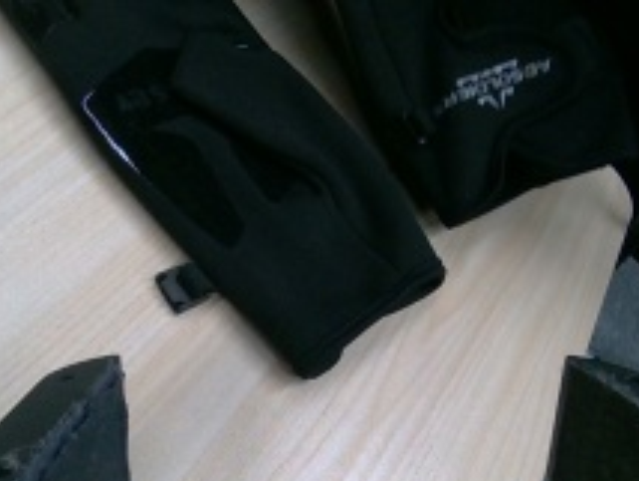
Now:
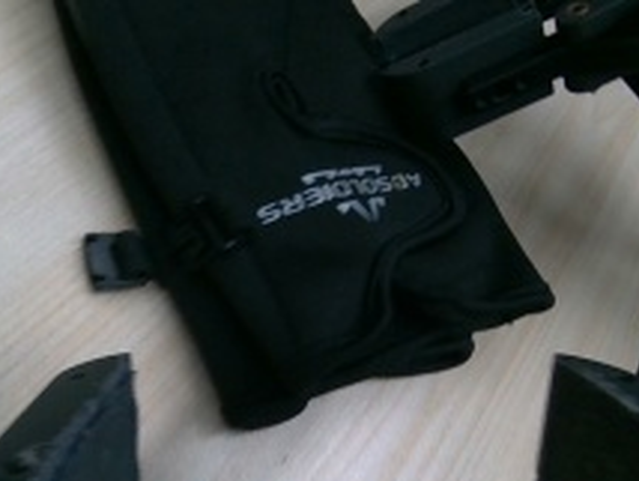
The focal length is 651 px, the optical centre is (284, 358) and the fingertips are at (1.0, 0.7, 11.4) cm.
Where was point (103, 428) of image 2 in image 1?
[90, 431]
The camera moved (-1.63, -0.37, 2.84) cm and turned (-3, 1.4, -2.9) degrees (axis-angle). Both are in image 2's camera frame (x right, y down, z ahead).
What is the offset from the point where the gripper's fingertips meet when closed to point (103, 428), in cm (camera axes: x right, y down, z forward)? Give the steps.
Match in image 1: (90, 431)
Lens distortion: small
Corrected for the turn = (90, 431) rotated by (3, -1.4, 2.9) degrees = (71, 387)
Shift in y = 387 − 428 = -41 px
Pixels from centre = 387 − 358 = 29 px
Depth = (focal length × move down − pixels from centre × move ahead) / shift = (651 × (-0.37) − 29 × 2.84) / (-41) = (-240.87 − 82.36) / (-41) = -323.23 / (-41) = 7.9 cm
Right of the camera = (x − centre x) × depth / focal length = (103 − 284) × 7.9 / 651 = -2.2 cm
Down from the camera = (y − centre y) × depth / focal length = (428 − 358) × 7.9 / 651 = 0.8 cm
From the fingertips = (right, down, depth) − fingertips = (-2.2, 0.8, 7.9) − (1.0, 0.7, 11.4) = (-3.2, 0.1, -3.5) cm
Between the fingers? maybe
